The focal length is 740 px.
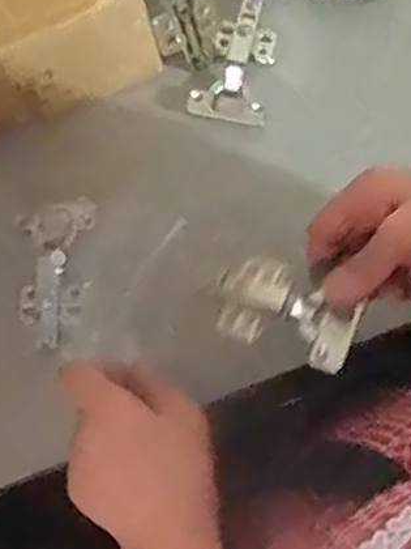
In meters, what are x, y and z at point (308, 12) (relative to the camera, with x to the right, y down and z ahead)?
(0.084, -0.213, 0.586)

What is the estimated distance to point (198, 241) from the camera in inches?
21.05

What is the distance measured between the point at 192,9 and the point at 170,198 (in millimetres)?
153

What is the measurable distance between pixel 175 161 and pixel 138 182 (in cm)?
3.1

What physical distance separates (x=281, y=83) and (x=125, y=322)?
22.3cm

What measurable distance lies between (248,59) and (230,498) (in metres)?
0.38

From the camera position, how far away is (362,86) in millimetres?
582

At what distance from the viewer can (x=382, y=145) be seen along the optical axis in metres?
0.58

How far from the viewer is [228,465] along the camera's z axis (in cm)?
67.1

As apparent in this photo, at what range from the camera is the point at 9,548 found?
0.63 metres

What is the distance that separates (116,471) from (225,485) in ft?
0.82

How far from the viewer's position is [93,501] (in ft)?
1.46

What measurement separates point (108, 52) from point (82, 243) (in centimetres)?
13.8

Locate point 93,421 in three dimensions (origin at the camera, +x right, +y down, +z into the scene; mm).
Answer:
(-67, 87, 449)

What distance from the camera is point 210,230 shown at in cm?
53.4

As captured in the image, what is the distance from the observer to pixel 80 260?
0.55 m

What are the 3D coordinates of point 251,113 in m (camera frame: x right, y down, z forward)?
(0.035, -0.124, 0.559)

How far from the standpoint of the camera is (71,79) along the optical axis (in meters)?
0.52
